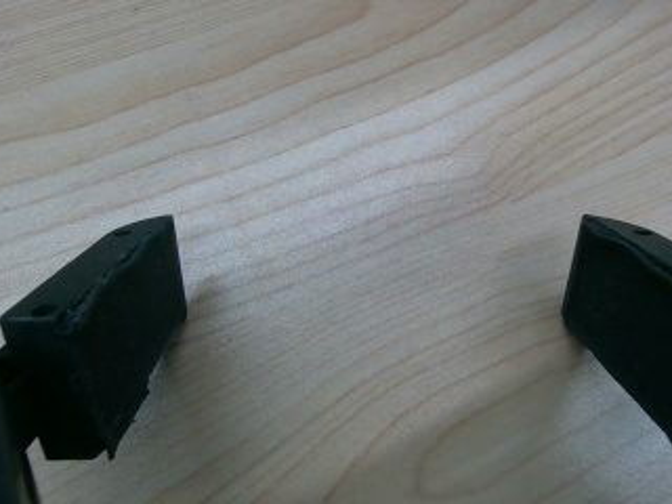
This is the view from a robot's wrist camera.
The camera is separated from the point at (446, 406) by 94mm.
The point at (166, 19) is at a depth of 137mm.
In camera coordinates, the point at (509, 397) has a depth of 94mm.
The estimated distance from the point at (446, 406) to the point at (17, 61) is 147mm.
